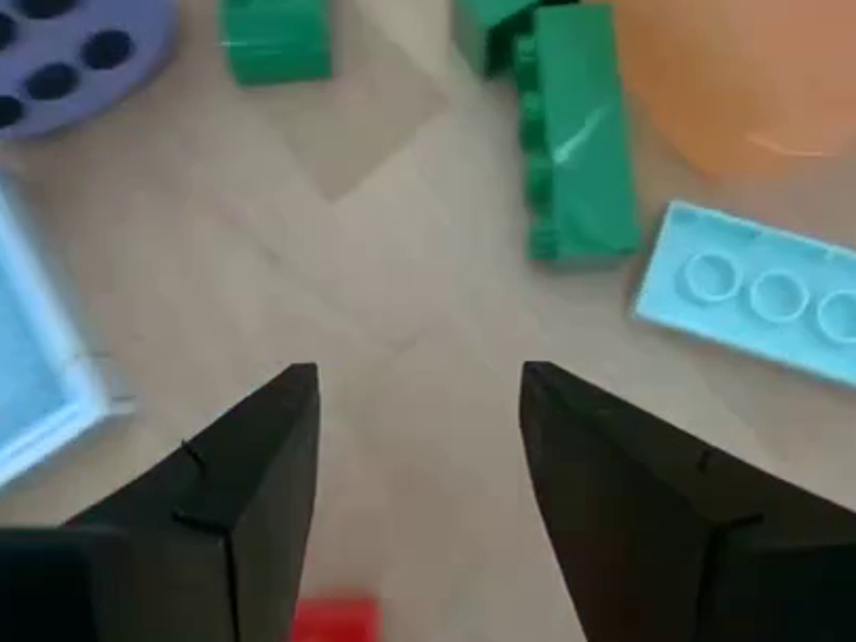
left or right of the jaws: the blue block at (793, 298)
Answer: right
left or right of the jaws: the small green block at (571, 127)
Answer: right
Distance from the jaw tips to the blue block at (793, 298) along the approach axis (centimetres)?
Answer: 5.9 cm
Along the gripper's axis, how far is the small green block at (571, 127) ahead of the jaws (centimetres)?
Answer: 6.9 cm
